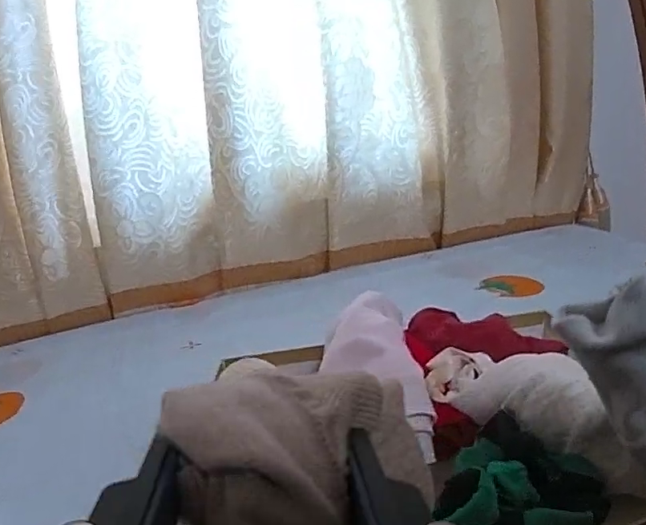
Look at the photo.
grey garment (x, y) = (643, 349)
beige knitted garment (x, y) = (275, 435)
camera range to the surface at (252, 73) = 23.7 in
